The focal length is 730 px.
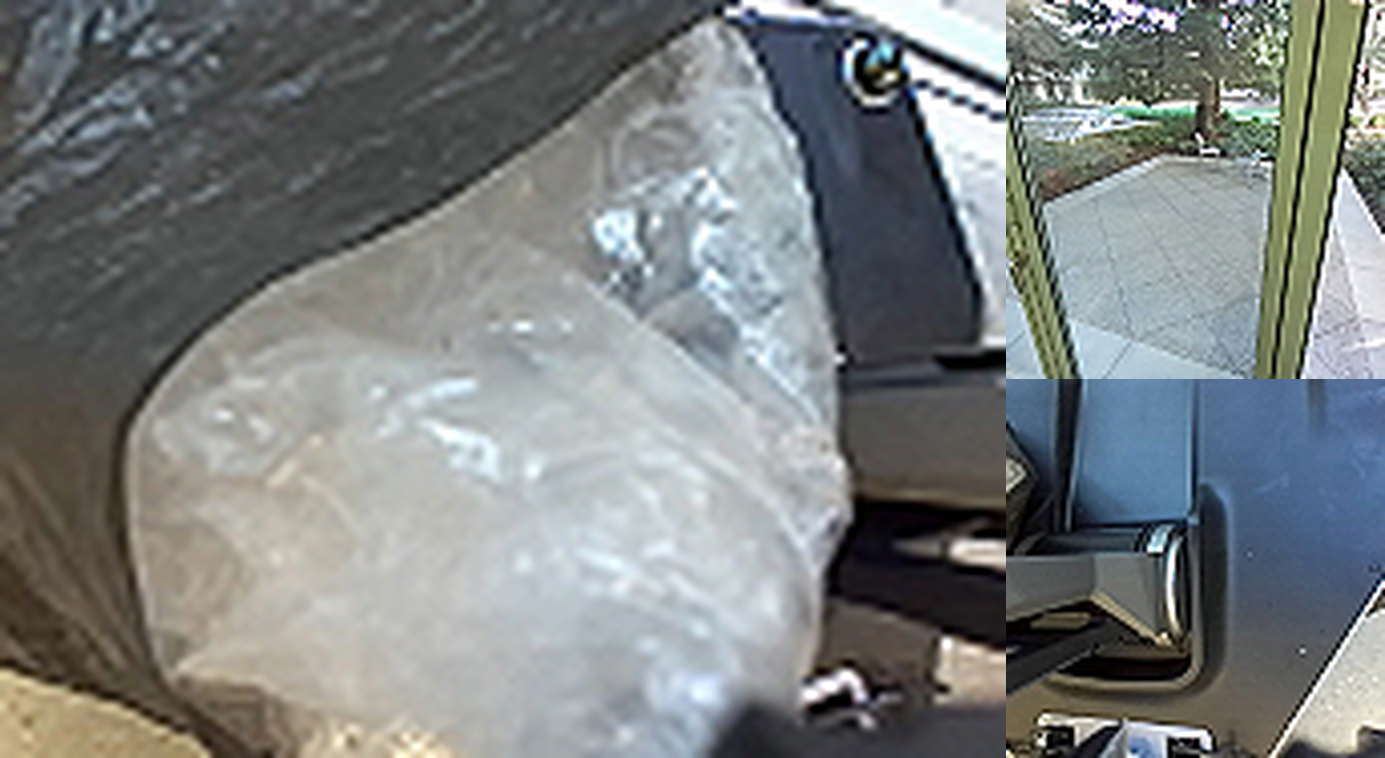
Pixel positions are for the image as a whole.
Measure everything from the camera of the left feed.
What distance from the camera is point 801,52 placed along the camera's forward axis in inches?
21.19

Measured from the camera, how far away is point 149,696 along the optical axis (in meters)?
0.183

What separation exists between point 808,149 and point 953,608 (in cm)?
42.4

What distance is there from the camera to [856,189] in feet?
1.796

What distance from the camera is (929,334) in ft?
1.815

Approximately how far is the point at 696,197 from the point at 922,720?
0.112 m

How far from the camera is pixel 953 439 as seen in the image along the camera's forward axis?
194 mm

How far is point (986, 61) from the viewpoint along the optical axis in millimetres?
993

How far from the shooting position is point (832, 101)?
1.800 feet

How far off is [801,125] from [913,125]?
0.366 ft

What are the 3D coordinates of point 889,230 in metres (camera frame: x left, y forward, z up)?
(-0.295, 0.553, 0.114)

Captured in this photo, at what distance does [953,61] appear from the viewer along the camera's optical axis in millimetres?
974

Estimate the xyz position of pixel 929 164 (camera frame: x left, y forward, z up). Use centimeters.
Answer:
(-33.9, 57.4, 17.0)
